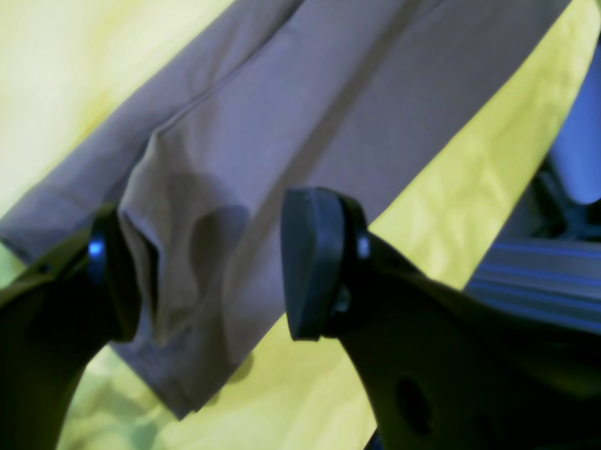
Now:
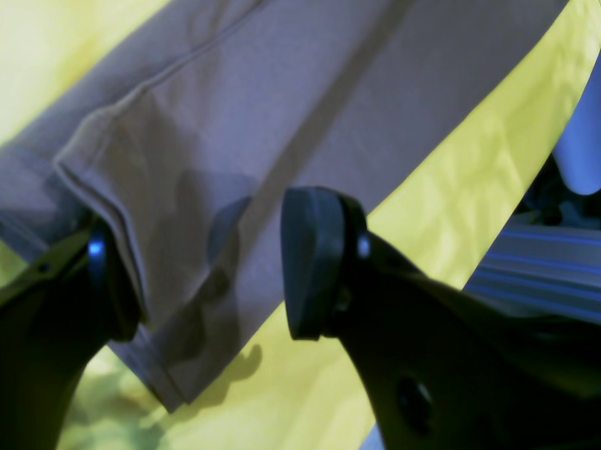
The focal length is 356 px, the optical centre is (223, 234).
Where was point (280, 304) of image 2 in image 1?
[277, 319]
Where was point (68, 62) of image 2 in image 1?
[85, 112]
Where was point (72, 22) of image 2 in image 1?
[89, 78]
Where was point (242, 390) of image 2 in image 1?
[244, 400]
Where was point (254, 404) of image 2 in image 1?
[254, 414]
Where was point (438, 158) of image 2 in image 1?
[424, 180]
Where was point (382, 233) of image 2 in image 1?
hidden
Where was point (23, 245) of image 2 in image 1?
hidden
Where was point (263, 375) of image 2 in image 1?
[263, 386]
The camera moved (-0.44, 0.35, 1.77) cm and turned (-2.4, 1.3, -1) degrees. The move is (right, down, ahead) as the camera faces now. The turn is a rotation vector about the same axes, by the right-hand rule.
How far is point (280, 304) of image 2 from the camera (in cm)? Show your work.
Match in image 1: (277, 319)
Lens distortion: small
Corrected for the turn = (277, 319) rotated by (2.4, -1.3, 1) degrees = (267, 304)
Parallax in x = 267 - 280 = -13 px
Pixels from centre = 267 - 223 = 44 px
Depth = (focal length * move right - pixels from centre * move ahead) / parallax = (356 * (-0.44) - 44 * 1.77) / (-13) = (-156.64 - 77.88) / (-13) = -234.52 / (-13) = 18.0 cm
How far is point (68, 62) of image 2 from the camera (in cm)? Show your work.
Match in image 1: (85, 112)
Lens distortion: small
Corrected for the turn = (85, 112) rotated by (2.4, -1.3, 1) degrees = (76, 91)
Parallax in y = 91 - 62 = 29 px
Pixels from centre = 91 - 234 = -143 px
Depth = (focal length * move down - pixels from centre * move ahead) / parallax = (356 * 0.35 - (-143) * 1.77) / 29 = (124.6 - (-253.11)) / 29 = 377.71 / 29 = 13.0 cm
